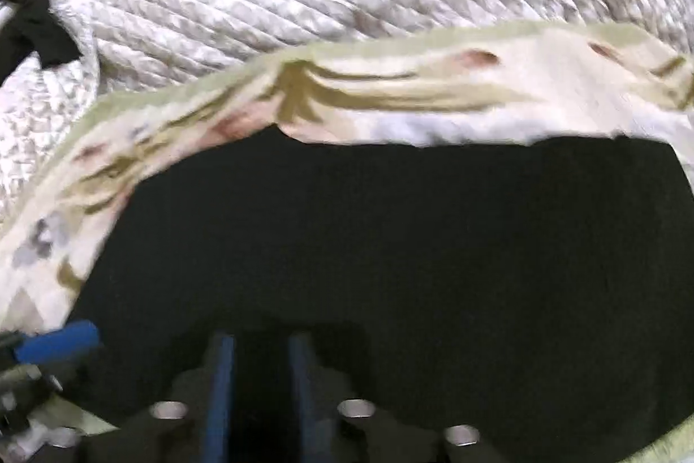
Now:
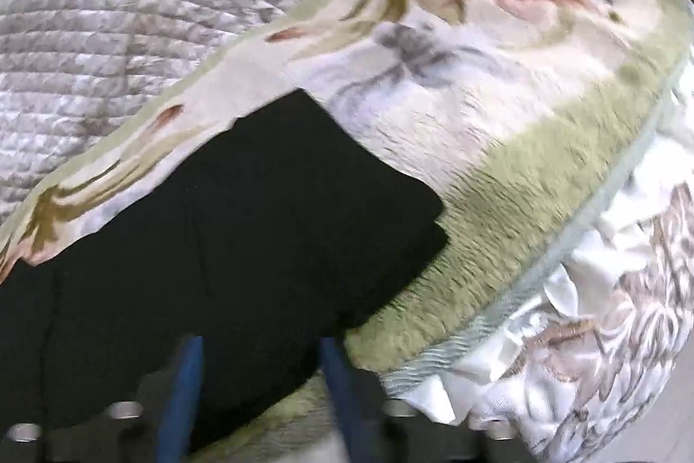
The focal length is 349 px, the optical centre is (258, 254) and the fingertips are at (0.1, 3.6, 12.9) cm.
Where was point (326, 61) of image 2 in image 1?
[657, 116]
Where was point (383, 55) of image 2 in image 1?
out of view
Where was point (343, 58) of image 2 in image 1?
[670, 124]
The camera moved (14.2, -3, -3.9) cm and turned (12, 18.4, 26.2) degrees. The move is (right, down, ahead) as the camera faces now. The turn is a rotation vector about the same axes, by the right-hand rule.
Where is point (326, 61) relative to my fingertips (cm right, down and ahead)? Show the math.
In image 1: (657, 116)
Lens distortion: too large to triangulate
Depth by eye ≈ 28.1 cm
Right of the camera ≈ 6.2 cm
Down from the camera ≈ -17.7 cm
Offset = (right, down, depth) − fingertips = (6.2, -17.7, 28.1) − (0.1, 3.6, 12.9) = (6.1, -21.3, 15.2) cm
Between the fingers? no
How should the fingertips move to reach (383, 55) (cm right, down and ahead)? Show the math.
In image 1: out of view, so can't triangulate
Depth by eye ≈ 24.6 cm
Right of the camera ≈ 10.6 cm
Down from the camera ≈ -16.9 cm
Offset = (right, down, depth) − fingertips = (10.6, -16.9, 24.6) − (0.1, 3.6, 12.9) = (10.5, -20.5, 11.7) cm
Between the fingers? no
